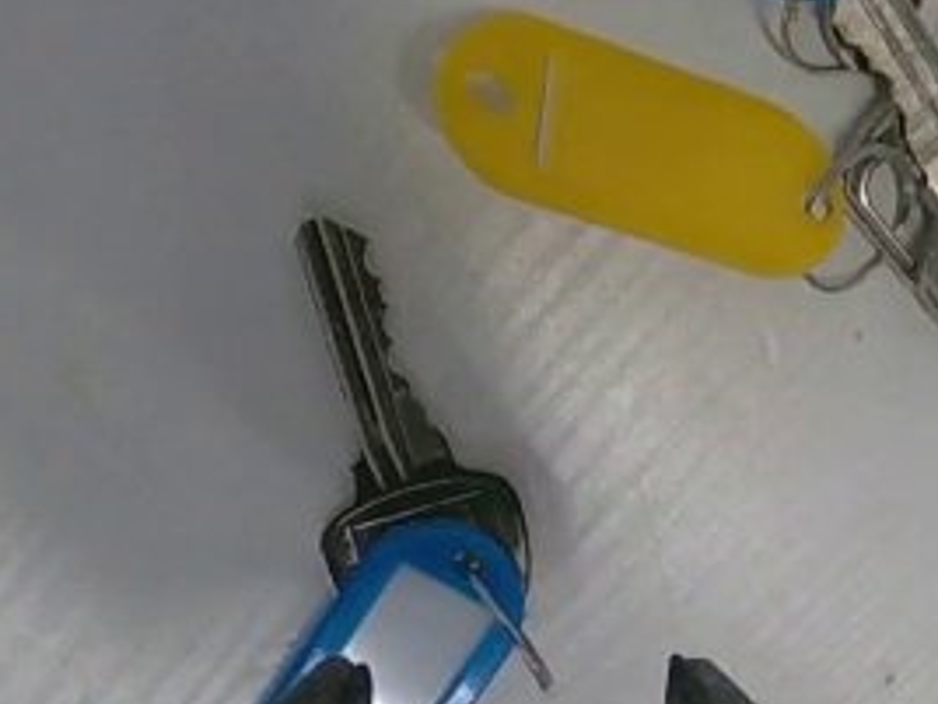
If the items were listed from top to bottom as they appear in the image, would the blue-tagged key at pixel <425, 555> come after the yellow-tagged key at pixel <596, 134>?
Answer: yes
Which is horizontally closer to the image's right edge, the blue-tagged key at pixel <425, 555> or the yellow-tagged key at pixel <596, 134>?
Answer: the yellow-tagged key
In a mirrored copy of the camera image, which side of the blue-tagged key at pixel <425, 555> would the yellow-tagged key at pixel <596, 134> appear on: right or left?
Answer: left
